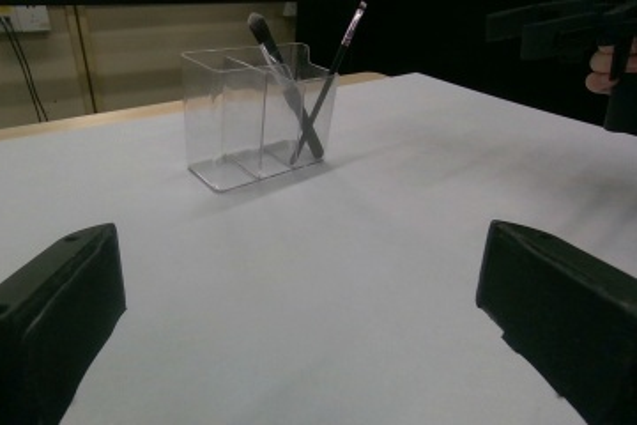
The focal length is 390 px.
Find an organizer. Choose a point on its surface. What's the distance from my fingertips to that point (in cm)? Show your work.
Where the fingertips would meet: pixel (295, 238), depth ≈ 11.4 cm
Organizer: pixel (257, 112), depth ≈ 30.1 cm
Ahead = object depth - fingertip depth = 30.1 - 11.4 = 18.7 cm
Right of the fingertips ≈ -1.4 cm
Down from the fingertips ≈ -8.6 cm
Straight-line distance = sqrt(ahead^2 + right^2 + down^2) = sqrt(18.7^2 + (-1.4)^2 + (-8.6)^2) = 20.6 cm
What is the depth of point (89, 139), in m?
0.394
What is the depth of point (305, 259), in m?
0.260
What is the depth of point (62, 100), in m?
1.374
